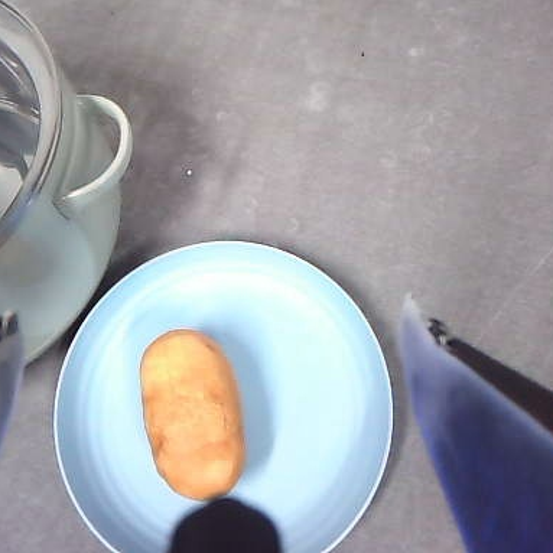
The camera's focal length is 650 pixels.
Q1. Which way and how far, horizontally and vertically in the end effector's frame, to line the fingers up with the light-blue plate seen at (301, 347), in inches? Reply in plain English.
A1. Aligning the claw with the light-blue plate seen at (301, 347) in gripper coordinates takes 2.2in to the right and 6.4in down.

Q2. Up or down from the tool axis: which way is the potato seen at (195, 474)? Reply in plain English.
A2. For pointing at the potato seen at (195, 474), the required vertical shift in gripper coordinates is down.

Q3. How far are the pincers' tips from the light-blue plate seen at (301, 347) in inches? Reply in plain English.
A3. From the end effector fingertips to the light-blue plate seen at (301, 347) it is 11.6in.

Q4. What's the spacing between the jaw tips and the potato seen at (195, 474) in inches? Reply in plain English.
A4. Straight-line range from the fingertips to the potato seen at (195, 474): 9.6in.

